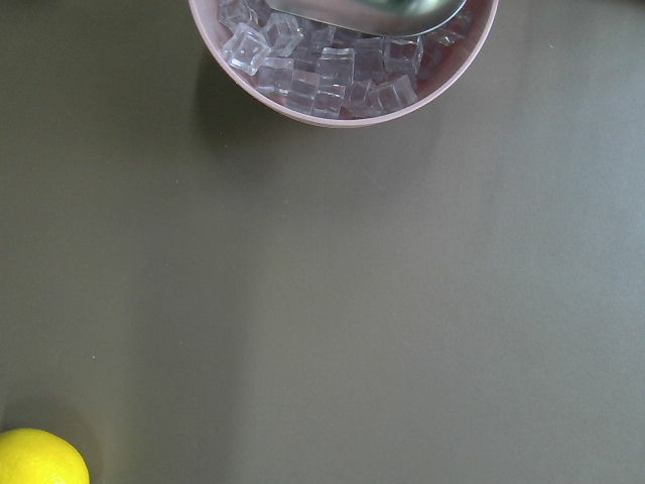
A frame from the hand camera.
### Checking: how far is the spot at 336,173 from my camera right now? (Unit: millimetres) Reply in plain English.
The spot at 336,173 appears at a camera distance of 382 mm.

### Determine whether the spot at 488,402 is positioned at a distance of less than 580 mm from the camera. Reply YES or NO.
YES.

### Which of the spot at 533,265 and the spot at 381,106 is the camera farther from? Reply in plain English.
Between the spot at 533,265 and the spot at 381,106, the more distant from the lens is the spot at 533,265.

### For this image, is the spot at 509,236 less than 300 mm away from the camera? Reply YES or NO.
NO.

